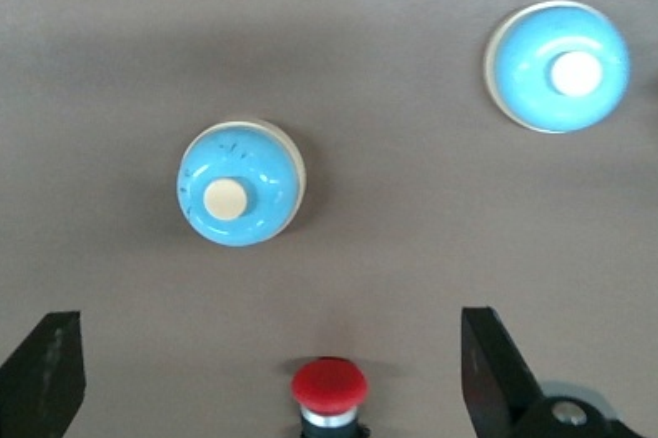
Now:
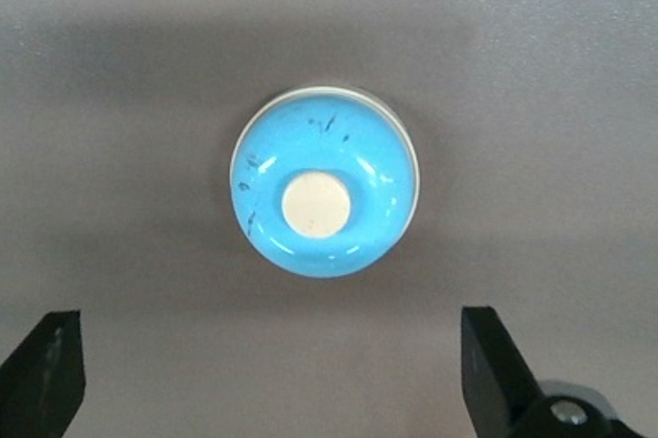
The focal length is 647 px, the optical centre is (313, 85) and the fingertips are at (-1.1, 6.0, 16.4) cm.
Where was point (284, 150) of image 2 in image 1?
[205, 166]
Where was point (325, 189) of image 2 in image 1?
[230, 189]
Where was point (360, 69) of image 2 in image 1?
[262, 105]
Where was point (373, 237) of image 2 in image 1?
[268, 217]
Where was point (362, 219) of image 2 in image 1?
[257, 206]
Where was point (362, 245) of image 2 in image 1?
[261, 223]
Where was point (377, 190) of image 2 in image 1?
[266, 188]
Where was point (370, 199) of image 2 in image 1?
[262, 193]
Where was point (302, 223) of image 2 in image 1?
[217, 211]
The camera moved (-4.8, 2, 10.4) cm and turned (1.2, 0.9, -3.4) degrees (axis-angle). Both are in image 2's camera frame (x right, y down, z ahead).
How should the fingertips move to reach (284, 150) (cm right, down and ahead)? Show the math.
Match in image 1: (205, 166)
Lens distortion: small
Corrected for the turn = (205, 166) rotated by (-1.2, -0.9, 3.4) degrees = (189, 173)
Disparity in x = 189 − 284 = -95 px
Pixels from centre = 189 − 313 = -124 px
Depth = (focal length × move right − pixels from centre × move ahead) ÷ disparity = (647 × (-4.8) − (-124) × 10.4) ÷ (-95) = (-3105.6 − (-1289.6)) ÷ (-95) = -1816 ÷ (-95) = 19.1 cm
Right of the camera = (x − centre x) × depth ÷ focal length = (284 − 313) × 19.1 ÷ 647 = -0.9 cm
Down from the camera = (y − centre y) × depth ÷ focal length = (150 − 85) × 19.1 ÷ 647 = 1.9 cm
Offset = (right, down, depth) − fingertips = (-0.9, 1.9, 19.1) − (-1.1, 6.0, 16.4) = (0.2, -4.1, 2.7) cm
Between the fingers? no
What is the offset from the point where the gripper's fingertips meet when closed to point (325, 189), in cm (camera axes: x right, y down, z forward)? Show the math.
Match in image 1: (230, 189)
Lens distortion: small
Corrected for the turn = (230, 189) rotated by (-1.2, -0.9, 3.4) degrees = (213, 198)
Disparity in x = 213 − 325 = -112 px
Pixels from centre = 213 − 313 = -100 px
Depth = (focal length × move right − pixels from centre × move ahead) ÷ disparity = (647 × (-4.8) − (-100) × 10.4) ÷ (-112) = (-3105.6 − (-1040)) ÷ (-112) = -2065.6 ÷ (-112) = 18.4 cm
Right of the camera = (x − centre x) × depth ÷ focal length = (325 − 313) × 18.4 ÷ 647 = 0.3 cm
Down from the camera = (y − centre y) × depth ÷ focal length = (189 − 85) × 18.4 ÷ 647 = 3.0 cm
Offset = (right, down, depth) − fingertips = (0.3, 3.0, 18.4) − (-1.1, 6.0, 16.4) = (1.4, -3.0, 2.0) cm
Between the fingers? no
